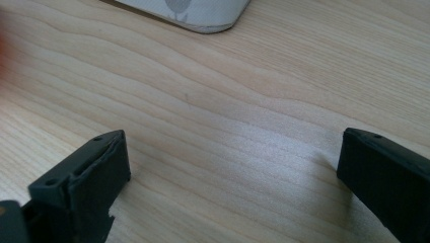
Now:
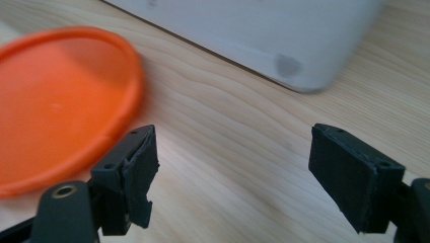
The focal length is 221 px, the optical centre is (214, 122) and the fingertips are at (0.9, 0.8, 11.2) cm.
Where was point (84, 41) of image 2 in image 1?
out of view
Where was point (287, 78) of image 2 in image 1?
[182, 14]
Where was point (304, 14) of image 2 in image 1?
out of view
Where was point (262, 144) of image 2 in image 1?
[153, 99]
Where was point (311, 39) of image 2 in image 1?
out of view
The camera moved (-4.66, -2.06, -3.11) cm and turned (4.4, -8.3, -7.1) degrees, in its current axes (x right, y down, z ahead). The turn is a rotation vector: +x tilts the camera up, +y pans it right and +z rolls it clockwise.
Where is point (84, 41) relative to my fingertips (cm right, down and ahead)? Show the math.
In image 1: out of view, so can't triangulate
Estimated depth ≈ 19.9 cm
Right of the camera = (x − centre x) × depth / focal length = (84 − 214) × 19.9 / 221 = -11.7 cm
Down from the camera = (y − centre y) × depth / focal length = (41 − 122) × 19.9 / 221 = -7.3 cm
Offset = (right, down, depth) − fingertips = (-11.7, -7.3, 19.9) − (0.9, 0.8, 11.2) = (-12.6, -8.1, 8.7) cm
Between the fingers? no
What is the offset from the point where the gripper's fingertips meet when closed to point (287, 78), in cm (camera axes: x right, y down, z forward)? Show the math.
In image 1: (182, 14)
Lens distortion: small
With the camera's turn undone = (182, 14) rotated by (-4.4, 8.3, 7.1) degrees = (227, 34)
Parallax in x = 227 − 287 = -60 px
Pixels from centre = 227 − 214 = 13 px
Depth = (focal length × move right − pixels from centre × move ahead) / parallax = (221 × (-4.66) − 13 × (-3.11)) / (-60) = (-1029.86 − (-40.43)) / (-60) = -989.43 / (-60) = 16.5 cm
Right of the camera = (x − centre x) × depth / focal length = (287 − 214) × 16.5 / 221 = 5.5 cm
Down from the camera = (y − centre y) × depth / focal length = (78 − 122) × 16.5 / 221 = -3.3 cm
Offset = (right, down, depth) − fingertips = (5.5, -3.3, 16.5) − (0.9, 0.8, 11.2) = (4.6, -4.1, 5.3) cm
Between the fingers? no
